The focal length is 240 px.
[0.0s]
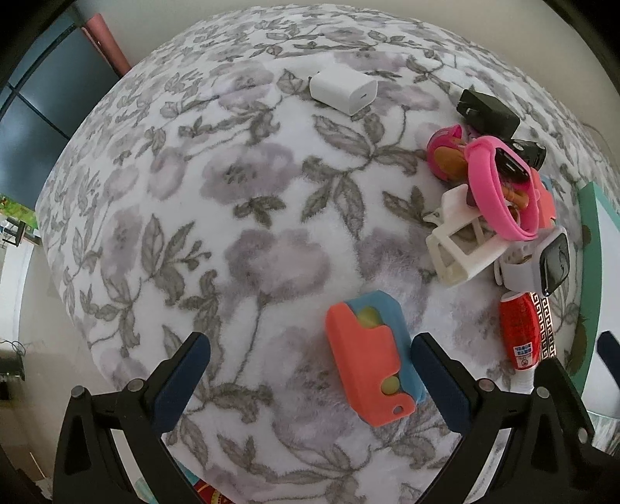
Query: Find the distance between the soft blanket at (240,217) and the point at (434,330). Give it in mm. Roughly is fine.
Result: 140 millimeters
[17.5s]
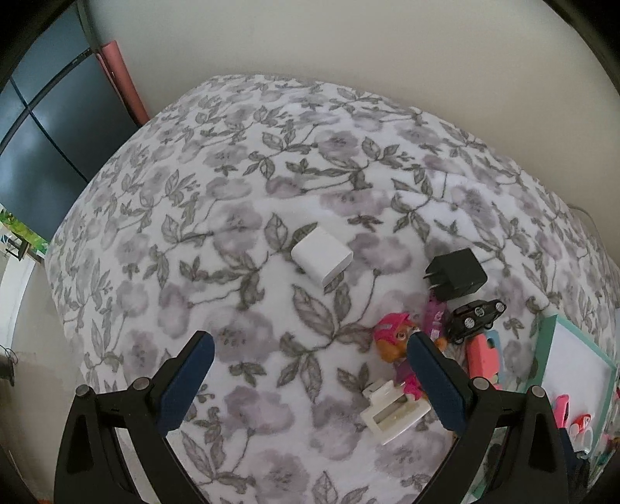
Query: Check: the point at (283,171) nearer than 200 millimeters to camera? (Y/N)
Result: N
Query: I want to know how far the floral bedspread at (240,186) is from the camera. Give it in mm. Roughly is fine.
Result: 284 millimeters
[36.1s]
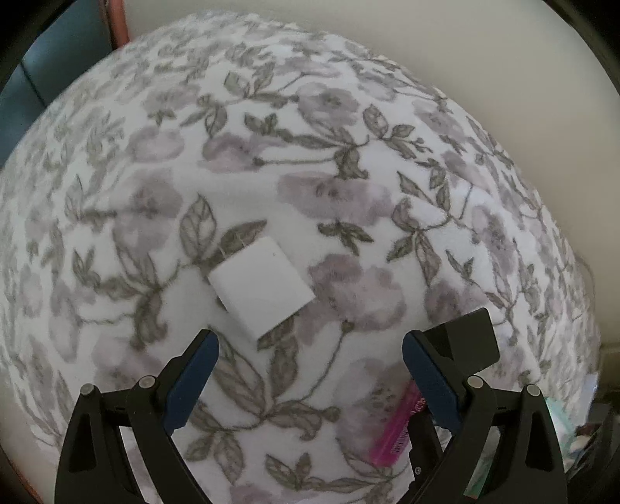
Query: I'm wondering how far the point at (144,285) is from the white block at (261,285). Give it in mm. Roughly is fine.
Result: 82 millimeters
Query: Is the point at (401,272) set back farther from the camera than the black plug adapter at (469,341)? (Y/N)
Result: Y
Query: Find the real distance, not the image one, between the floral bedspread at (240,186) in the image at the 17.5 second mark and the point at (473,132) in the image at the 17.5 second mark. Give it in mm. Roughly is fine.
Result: 420 millimeters
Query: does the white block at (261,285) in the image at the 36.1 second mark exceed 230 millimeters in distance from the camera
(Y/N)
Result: N
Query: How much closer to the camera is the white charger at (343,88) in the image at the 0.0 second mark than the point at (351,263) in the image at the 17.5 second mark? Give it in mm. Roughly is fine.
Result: 89 millimeters
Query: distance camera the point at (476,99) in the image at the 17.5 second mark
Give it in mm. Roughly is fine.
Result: 258 millimeters
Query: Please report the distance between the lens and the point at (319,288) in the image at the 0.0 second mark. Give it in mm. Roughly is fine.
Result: 134 millimeters
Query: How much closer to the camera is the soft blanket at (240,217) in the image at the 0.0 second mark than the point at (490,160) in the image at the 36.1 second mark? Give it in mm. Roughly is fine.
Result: 57 millimeters
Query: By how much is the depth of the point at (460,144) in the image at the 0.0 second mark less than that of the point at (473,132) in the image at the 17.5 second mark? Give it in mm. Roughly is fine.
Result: 198 millimeters
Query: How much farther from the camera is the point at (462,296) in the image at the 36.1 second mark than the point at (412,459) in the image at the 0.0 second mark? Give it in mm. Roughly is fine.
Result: 49 millimeters
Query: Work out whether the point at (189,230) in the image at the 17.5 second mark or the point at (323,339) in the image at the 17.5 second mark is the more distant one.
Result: the point at (189,230) in the image at the 17.5 second mark
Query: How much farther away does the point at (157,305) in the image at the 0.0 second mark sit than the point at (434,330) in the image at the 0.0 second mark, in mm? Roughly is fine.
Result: 23 millimeters
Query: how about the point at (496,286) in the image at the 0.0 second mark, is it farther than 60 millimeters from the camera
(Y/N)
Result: Y
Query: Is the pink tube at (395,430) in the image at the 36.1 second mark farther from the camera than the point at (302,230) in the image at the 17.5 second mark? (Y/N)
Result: N
